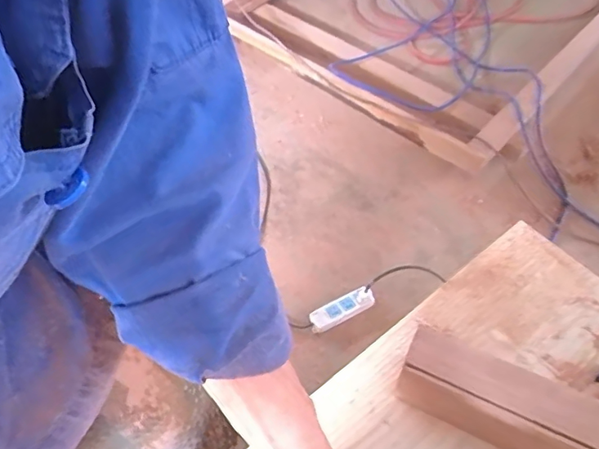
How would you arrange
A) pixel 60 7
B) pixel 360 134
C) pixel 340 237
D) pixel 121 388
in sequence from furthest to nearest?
1. pixel 360 134
2. pixel 340 237
3. pixel 121 388
4. pixel 60 7

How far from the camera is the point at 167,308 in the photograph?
0.29 meters

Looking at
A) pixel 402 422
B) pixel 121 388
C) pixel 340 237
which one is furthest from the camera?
pixel 340 237

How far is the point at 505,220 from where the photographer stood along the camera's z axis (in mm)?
1498

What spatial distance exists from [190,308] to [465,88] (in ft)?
5.39

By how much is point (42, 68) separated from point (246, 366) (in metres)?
0.19

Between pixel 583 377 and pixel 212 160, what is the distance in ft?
1.49

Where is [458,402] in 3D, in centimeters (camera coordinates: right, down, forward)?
(14.0, 15.8, 45.6)

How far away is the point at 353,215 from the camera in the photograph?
151.3cm

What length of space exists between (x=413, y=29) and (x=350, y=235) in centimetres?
83.9

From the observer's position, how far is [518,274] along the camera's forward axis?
59.8 cm

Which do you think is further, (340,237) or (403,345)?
(340,237)

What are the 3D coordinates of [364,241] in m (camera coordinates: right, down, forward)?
(0.183, 0.048, 1.472)

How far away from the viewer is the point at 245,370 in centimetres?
29.9

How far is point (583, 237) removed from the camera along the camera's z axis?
1515 millimetres

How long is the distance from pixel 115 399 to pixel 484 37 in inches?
72.32

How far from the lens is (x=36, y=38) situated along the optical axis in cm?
17.8

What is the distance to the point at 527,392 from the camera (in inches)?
17.41

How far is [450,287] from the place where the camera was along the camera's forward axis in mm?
572

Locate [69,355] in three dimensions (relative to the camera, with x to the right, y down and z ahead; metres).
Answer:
(-0.151, 0.086, 0.333)

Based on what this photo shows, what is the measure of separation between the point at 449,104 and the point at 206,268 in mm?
1541

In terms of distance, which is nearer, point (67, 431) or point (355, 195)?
point (67, 431)

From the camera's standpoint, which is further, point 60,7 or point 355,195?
point 355,195
